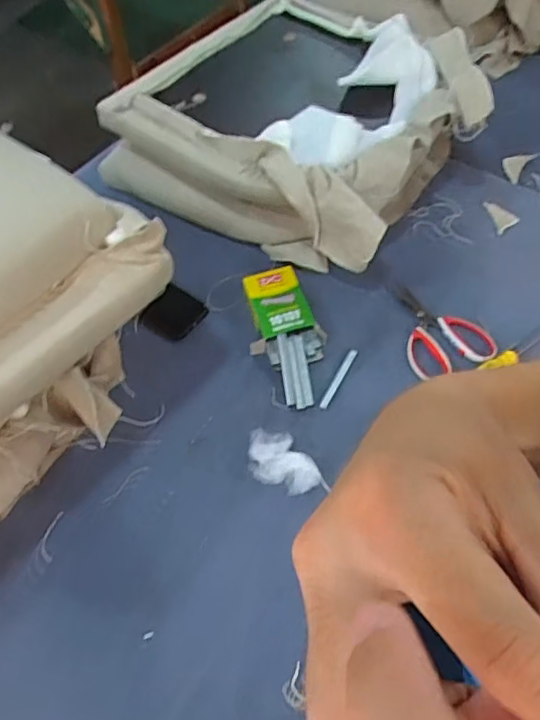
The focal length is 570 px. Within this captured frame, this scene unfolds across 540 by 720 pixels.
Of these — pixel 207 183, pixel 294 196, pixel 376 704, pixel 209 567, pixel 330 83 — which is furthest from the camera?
pixel 330 83

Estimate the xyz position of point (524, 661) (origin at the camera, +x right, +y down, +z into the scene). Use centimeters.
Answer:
(5.2, 6.1, 11.3)

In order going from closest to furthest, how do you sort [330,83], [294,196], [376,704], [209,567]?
[376,704], [209,567], [294,196], [330,83]

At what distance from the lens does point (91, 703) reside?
60.3 cm

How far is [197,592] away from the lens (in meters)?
0.663

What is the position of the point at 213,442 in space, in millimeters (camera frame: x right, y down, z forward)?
(-73, 107, 736)

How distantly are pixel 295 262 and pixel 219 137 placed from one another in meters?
0.210

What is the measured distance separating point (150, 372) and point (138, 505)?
19.0 centimetres

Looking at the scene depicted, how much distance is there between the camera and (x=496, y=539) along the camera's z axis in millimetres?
155

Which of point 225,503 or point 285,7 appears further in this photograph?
point 285,7

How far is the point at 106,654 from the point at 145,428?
0.268 metres

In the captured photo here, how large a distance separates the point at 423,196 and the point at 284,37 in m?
0.376

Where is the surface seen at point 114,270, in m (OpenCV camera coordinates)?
(-0.150, -0.086, 0.552)

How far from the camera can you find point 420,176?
101.7 centimetres

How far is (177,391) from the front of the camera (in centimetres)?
78.3

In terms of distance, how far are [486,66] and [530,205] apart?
1.218 feet

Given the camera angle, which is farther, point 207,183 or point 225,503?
point 207,183

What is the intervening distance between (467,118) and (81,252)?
67.5 centimetres

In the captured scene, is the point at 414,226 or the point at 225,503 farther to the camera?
the point at 414,226

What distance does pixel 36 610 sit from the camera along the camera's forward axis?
0.635m

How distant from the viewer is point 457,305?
0.894 meters

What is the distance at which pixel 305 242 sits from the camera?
872 mm

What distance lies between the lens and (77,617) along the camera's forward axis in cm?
63.7
